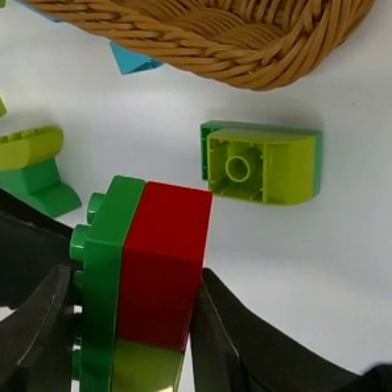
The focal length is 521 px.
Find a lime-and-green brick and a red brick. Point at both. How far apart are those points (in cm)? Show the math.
Lime-and-green brick: at (260, 160), depth ≈ 24.9 cm
Red brick: at (164, 258), depth ≈ 12.2 cm
Offset in the image plane ≈ 6.0 cm
Depth offset = 24.9 − 12.2 = 12.7 cm
Total distance = √(offset in the image plane² + depth offset²) = √(6.0² + 12.7²) = 14.0 cm
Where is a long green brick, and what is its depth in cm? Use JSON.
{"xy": [104, 285], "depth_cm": 12.9}
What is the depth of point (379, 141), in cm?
23.6
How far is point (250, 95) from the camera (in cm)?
26.8
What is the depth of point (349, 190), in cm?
25.1
